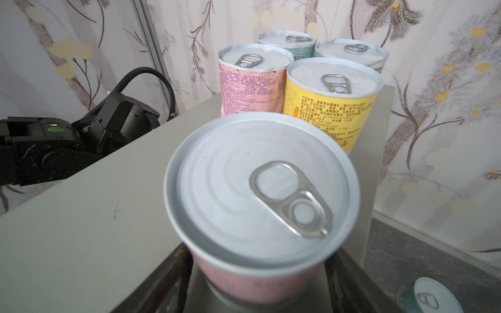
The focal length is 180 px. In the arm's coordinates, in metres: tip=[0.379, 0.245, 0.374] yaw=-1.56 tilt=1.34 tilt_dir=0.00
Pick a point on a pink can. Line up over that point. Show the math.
Pink can: pixel (253, 64)
Where the gripper would land: (255, 251)
Offset right in the image ≈ -0.002 m
Offset up in the image ≈ 0.130 m
Image right, in the arm's axes = (cos(yaw), sin(yaw)) = (cos(-1.56), sin(-1.56)) = (0.011, -1.000)
Image up, in the arm's axes = (-sin(yaw), cos(yaw)) = (1.000, 0.011)
Move = offset right × image right + offset up × image up = -0.002 × (0.011, -1.000) + 0.130 × (1.000, 0.011) = (0.130, 0.003) m
Goal = tip + move = (0.379, 0.245) + (0.130, 0.003) = (0.509, 0.248) m
Distance to move = √(0.130² + 0.003²) = 0.130 m
Lined up to begin with (within 0.02 m)? 0.130 ≥ 0.02, so no
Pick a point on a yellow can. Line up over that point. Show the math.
Yellow can: pixel (333, 88)
Where the gripper would land: (255, 251)
Offset right in the image ≈ 0.057 m
Offset up in the image ≈ 0.085 m
Image right, in the arm's axes = (cos(yaw), sin(yaw)) = (cos(-1.56), sin(-1.56)) = (0.011, -1.000)
Image up, in the arm's axes = (-sin(yaw), cos(yaw)) = (1.000, 0.011)
Move = offset right × image right + offset up × image up = 0.057 × (0.011, -1.000) + 0.085 × (1.000, 0.011) = (0.086, -0.056) m
Goal = tip + move = (0.379, 0.245) + (0.086, -0.056) = (0.465, 0.189) m
Distance to move = √(0.086² + (-0.056)²) = 0.103 m
Lined up to begin with (within 0.02 m)? 0.103 ≥ 0.02, so no
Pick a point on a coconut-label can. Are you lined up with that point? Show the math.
Coconut-label can: pixel (362, 52)
Where the gripper would land: (255, 251)
Offset right in the image ≈ 0.118 m
Offset up in the image ≈ 0.170 m
Image right, in the arm's axes = (cos(yaw), sin(yaw)) = (cos(-1.56), sin(-1.56)) = (0.011, -1.000)
Image up, in the arm's axes = (-sin(yaw), cos(yaw)) = (1.000, 0.011)
Move = offset right × image right + offset up × image up = 0.118 × (0.011, -1.000) + 0.170 × (1.000, 0.011) = (0.171, -0.116) m
Goal = tip + move = (0.379, 0.245) + (0.171, -0.116) = (0.550, 0.129) m
Distance to move = √(0.171² + (-0.116)²) = 0.207 m
Lined up (within 0.02 m)? 0.207 ≥ 0.02, so no
